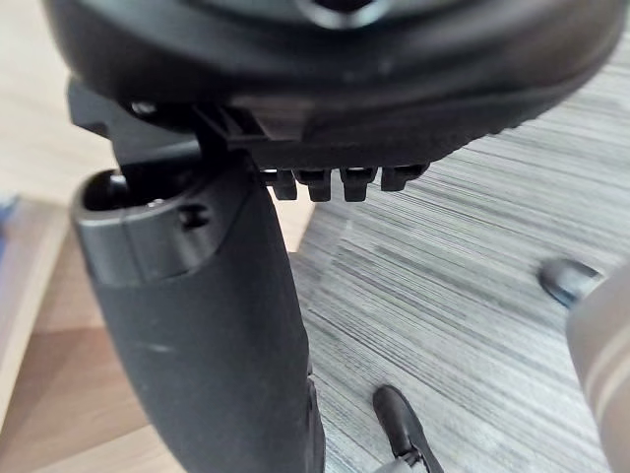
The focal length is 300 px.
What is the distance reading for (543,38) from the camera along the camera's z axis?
0.04m

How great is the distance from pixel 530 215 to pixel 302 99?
0.60 metres

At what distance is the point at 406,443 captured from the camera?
49.9 cm

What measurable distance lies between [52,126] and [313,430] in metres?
0.35

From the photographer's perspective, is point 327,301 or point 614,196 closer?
point 614,196

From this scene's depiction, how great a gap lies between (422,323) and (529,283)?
0.629ft

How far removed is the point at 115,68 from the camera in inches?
1.60

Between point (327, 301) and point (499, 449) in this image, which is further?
point (327, 301)

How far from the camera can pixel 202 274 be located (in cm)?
5.1

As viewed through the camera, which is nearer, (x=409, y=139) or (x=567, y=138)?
(x=409, y=139)

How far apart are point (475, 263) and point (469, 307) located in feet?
0.27

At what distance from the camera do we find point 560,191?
1.652 ft

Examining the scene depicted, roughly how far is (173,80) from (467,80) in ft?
0.14

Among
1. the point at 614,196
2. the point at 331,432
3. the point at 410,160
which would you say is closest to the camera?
the point at 410,160

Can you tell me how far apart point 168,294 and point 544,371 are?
0.61m

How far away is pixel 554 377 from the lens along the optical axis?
0.47 metres

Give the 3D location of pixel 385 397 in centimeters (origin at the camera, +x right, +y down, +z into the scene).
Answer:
(12.2, 29.8, 56.7)

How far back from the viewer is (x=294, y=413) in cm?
7.1

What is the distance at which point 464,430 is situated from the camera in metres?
0.52

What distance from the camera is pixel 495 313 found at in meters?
0.52

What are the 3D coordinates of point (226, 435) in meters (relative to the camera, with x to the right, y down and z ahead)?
(-0.019, 0.040, 0.061)

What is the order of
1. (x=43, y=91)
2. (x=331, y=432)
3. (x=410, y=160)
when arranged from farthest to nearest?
(x=331, y=432), (x=43, y=91), (x=410, y=160)

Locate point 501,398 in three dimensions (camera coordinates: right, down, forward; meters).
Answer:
(0.304, 0.265, 0.501)
